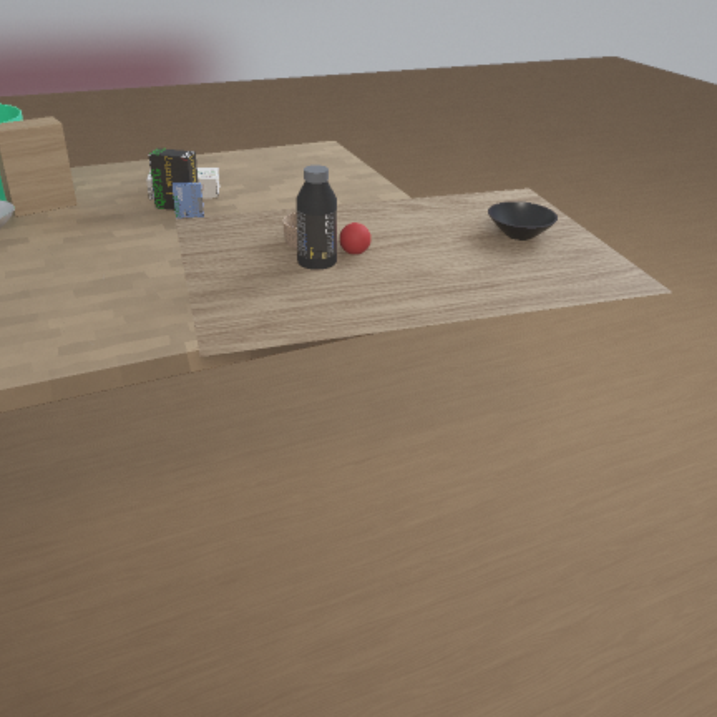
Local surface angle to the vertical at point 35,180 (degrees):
0 deg
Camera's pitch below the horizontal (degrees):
34 deg
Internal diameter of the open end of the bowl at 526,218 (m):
0.09 meters
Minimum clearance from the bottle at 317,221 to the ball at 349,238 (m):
0.01 meters
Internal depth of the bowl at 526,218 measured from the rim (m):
0.03 meters
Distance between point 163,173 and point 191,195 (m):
0.06 meters
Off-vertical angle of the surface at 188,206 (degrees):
0 deg
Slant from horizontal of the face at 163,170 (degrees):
90 deg
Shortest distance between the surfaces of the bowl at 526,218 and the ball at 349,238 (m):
0.18 meters
